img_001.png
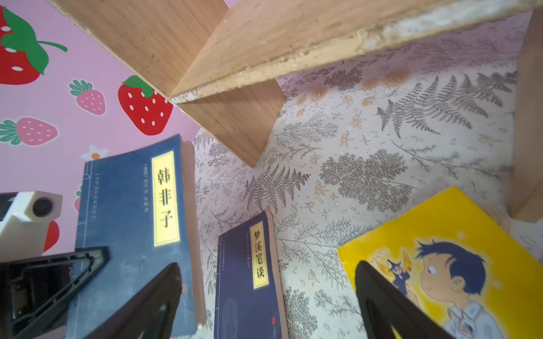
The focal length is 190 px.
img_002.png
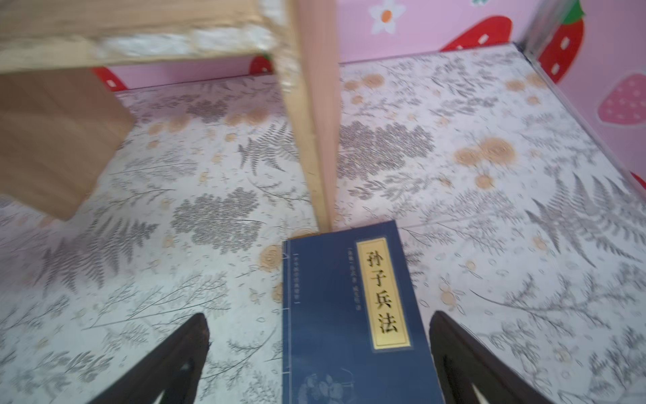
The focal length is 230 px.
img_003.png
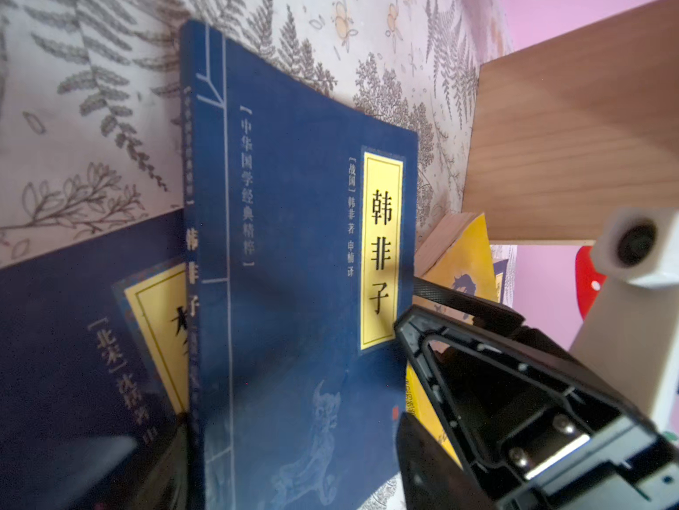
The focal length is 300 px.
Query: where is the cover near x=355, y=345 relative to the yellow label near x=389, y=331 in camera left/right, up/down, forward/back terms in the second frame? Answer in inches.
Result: 1.2 inches to the left, 0.5 inches down and 0.0 inches back.
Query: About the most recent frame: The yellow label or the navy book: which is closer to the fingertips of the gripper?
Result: The navy book.
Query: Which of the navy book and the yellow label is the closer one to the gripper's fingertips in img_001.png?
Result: The yellow label.
